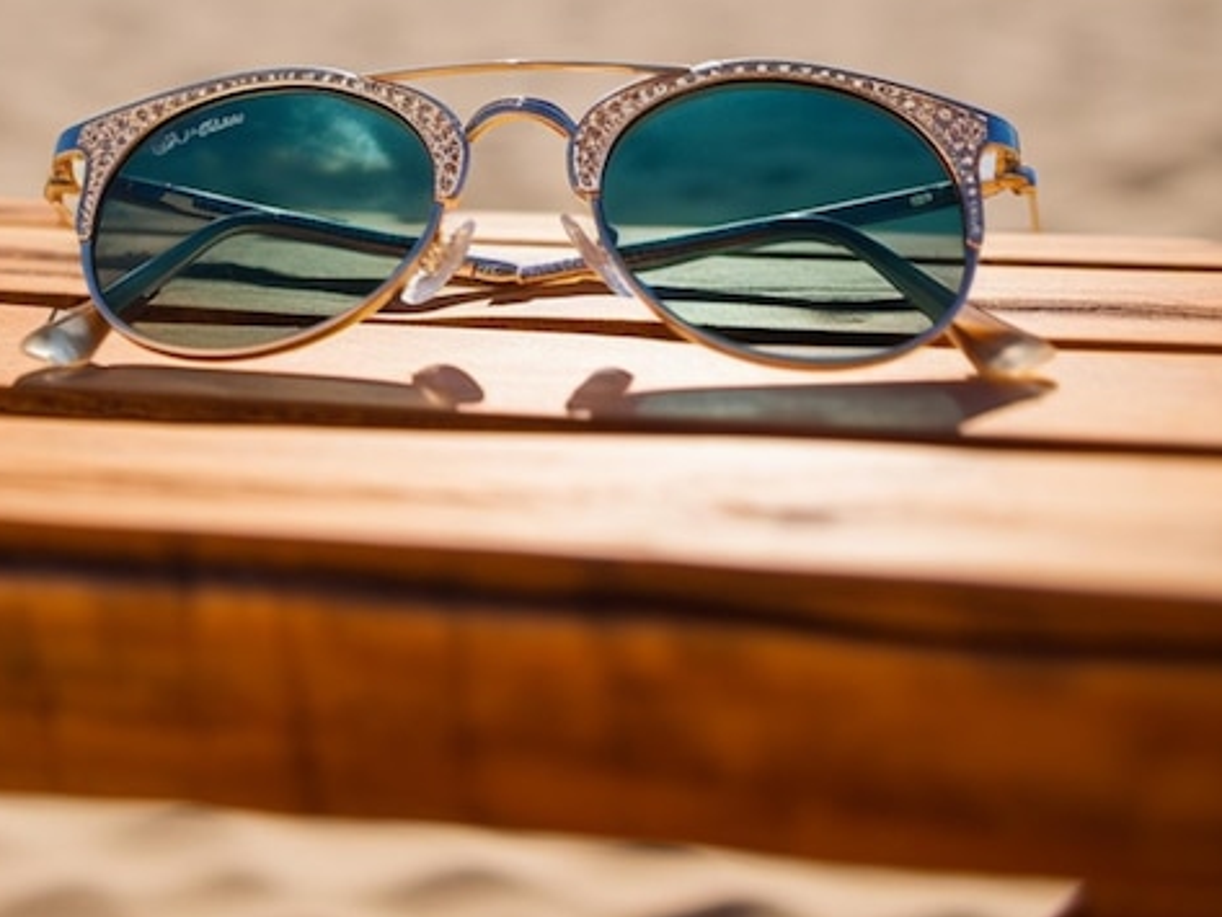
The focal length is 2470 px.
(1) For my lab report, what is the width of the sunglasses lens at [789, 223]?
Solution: 2.1 in.
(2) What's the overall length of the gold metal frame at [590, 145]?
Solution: 5.6 in.
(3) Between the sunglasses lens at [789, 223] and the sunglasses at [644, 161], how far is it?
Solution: 0.9 in.
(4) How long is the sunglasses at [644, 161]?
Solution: 5.6 in.
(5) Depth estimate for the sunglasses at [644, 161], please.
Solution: 14.2 in.
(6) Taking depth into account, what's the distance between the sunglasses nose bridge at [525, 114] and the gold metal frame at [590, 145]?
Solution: 0.6 in.
